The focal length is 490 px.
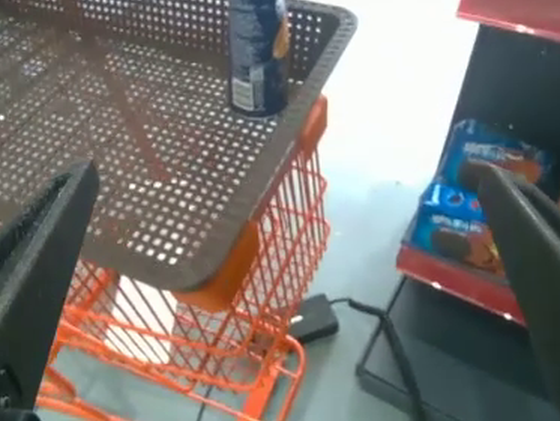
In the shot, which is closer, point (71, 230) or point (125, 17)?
point (71, 230)

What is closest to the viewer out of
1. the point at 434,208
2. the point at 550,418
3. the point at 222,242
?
the point at 222,242

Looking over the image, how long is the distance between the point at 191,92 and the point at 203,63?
0.05 metres

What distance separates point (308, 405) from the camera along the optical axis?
97.9cm

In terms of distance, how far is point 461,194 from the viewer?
2.182 ft

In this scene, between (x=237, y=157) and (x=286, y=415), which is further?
(x=286, y=415)

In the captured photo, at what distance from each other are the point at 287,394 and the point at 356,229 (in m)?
0.45

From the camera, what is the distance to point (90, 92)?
535 millimetres

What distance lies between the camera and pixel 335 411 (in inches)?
38.12

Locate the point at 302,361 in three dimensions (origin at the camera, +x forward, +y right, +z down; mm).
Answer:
(963, 42, 290)

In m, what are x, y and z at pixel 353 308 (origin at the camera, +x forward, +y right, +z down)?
(1.102, 0.159, 0.215)

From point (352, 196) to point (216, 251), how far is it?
100.8cm

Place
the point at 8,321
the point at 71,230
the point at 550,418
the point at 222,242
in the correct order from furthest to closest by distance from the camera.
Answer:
the point at 550,418, the point at 222,242, the point at 71,230, the point at 8,321

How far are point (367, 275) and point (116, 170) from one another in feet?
2.64

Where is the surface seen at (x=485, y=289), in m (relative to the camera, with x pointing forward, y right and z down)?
(0.692, 0.277, 0.106)

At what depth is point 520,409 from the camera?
91.4 centimetres

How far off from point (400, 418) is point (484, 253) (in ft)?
1.45

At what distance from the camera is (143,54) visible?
22.79 inches

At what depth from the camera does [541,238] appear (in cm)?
10.5

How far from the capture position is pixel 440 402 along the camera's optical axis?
36.40 inches

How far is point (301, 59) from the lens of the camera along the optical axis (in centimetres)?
52.6

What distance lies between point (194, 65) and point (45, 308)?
19.93 inches

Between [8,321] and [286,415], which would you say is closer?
[8,321]
